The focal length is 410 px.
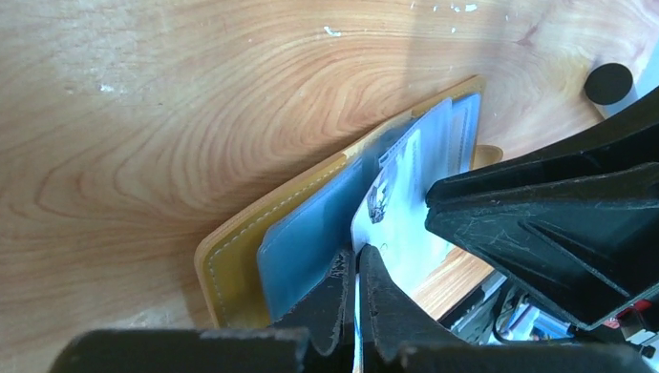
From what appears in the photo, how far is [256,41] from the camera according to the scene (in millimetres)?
102

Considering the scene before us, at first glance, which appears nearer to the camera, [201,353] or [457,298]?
[201,353]

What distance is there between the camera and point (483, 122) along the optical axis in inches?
8.66

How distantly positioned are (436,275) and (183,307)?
0.604 ft

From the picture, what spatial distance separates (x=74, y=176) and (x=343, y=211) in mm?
76

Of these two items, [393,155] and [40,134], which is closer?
[40,134]

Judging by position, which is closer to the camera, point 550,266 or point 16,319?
point 16,319

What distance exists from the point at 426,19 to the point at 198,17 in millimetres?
88

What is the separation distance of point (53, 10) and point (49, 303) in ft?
0.193

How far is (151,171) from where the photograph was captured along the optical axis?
0.096m

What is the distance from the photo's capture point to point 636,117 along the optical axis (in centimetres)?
15.3

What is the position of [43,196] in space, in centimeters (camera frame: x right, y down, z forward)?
(-5.4, 0.2, 8.3)

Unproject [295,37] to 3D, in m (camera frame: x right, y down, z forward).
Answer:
(-0.009, -0.039, 0.110)

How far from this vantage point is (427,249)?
19.7cm

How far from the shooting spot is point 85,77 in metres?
0.080

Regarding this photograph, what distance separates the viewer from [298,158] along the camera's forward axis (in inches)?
5.06

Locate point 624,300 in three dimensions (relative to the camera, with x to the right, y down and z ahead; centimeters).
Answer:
(10.8, 4.2, 14.1)

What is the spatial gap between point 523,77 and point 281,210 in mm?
189

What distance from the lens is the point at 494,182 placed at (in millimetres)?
169

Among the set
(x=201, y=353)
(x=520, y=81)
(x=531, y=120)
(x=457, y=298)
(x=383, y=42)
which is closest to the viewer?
(x=201, y=353)

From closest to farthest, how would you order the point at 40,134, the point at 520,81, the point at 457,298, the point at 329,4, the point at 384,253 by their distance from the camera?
1. the point at 40,134
2. the point at 329,4
3. the point at 384,253
4. the point at 520,81
5. the point at 457,298

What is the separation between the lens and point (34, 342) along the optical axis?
92 mm

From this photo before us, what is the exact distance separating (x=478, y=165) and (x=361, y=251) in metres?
0.113
